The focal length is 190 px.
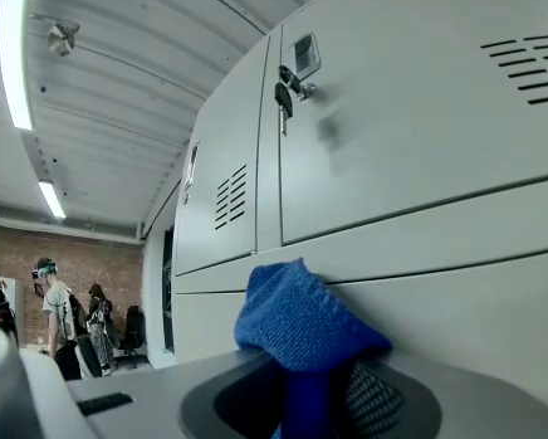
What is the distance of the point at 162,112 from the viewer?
1.672 m

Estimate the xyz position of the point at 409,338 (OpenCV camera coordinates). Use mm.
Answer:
(62, 55, 63)

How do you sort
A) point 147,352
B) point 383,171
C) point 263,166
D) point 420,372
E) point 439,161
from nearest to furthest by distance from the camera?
point 420,372
point 439,161
point 383,171
point 263,166
point 147,352

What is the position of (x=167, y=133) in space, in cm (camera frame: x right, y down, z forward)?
(-115.4, -93.4, 195.8)

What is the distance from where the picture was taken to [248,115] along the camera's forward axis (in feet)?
0.819

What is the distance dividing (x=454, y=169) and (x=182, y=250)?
0.366m

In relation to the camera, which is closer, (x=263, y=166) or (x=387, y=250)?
(x=387, y=250)

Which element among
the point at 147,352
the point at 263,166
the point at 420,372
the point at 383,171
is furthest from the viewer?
the point at 147,352

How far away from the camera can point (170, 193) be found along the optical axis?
2731mm

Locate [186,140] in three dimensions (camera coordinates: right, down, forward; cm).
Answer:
(-99.2, -89.9, 209.9)

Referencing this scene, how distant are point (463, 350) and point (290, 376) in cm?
8.3

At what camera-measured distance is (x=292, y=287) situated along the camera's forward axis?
0.092 metres

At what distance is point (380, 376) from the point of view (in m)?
0.049

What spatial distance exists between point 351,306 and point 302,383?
4.8cm

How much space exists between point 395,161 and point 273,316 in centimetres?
10.6

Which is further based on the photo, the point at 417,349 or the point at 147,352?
the point at 147,352

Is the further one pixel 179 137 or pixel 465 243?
pixel 179 137

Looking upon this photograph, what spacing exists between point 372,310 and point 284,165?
0.130m

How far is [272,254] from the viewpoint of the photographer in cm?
14.8

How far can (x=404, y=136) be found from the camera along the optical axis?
91 millimetres

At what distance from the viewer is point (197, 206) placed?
30.7 cm

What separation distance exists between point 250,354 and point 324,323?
40 mm

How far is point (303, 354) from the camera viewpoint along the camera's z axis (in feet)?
0.239
